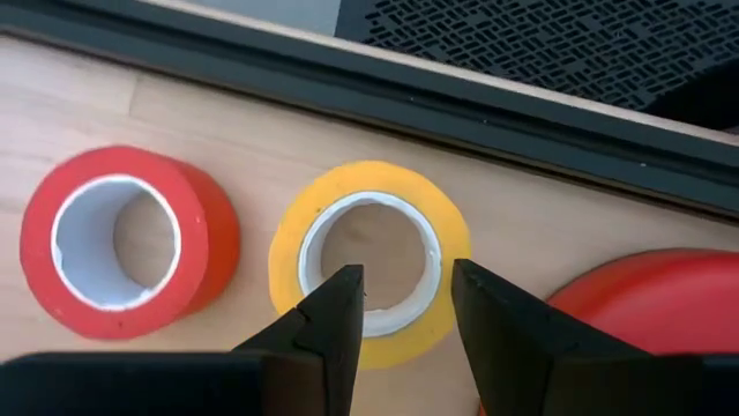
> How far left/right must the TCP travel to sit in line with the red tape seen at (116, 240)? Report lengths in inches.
My estimate is 4.2 in left.
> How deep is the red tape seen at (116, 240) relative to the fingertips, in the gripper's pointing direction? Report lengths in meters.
About 0.029 m.
